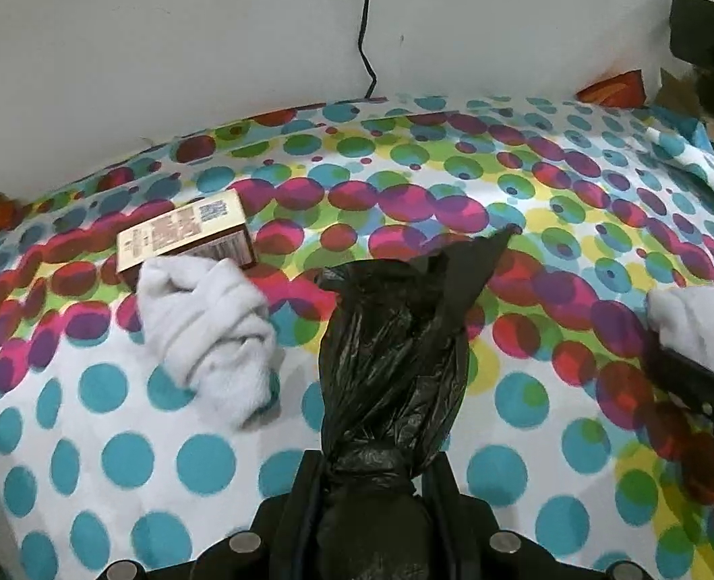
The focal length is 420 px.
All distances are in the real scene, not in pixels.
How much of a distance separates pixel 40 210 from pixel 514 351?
32.0cm

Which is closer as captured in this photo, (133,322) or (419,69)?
(133,322)

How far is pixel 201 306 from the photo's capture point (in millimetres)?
143

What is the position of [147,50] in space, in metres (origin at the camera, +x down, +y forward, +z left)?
(-0.160, 0.211, 0.133)

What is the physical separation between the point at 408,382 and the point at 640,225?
0.729ft

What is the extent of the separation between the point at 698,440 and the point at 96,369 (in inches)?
11.24

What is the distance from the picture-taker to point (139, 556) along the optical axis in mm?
115

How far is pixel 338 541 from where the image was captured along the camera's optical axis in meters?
0.075

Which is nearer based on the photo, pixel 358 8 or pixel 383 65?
pixel 358 8

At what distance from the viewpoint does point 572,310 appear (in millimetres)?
183

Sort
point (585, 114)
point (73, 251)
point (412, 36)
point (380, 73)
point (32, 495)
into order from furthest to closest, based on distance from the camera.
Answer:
1. point (585, 114)
2. point (380, 73)
3. point (412, 36)
4. point (73, 251)
5. point (32, 495)

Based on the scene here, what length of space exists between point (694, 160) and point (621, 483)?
0.274 m

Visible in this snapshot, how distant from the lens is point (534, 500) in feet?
0.428

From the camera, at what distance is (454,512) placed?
78 millimetres

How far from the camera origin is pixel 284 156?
25.0 cm

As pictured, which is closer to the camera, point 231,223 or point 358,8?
point 231,223

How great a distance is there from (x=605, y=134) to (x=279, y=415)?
0.337 m

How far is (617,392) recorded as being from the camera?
15.7cm

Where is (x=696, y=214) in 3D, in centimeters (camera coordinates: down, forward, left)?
(-7.3, 24.2, -26.1)

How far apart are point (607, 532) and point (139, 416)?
0.197 meters

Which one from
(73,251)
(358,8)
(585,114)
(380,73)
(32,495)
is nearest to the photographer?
(32,495)

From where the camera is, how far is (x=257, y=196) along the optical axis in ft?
0.741

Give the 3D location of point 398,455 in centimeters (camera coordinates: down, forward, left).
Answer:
(4.1, 9.7, -1.0)
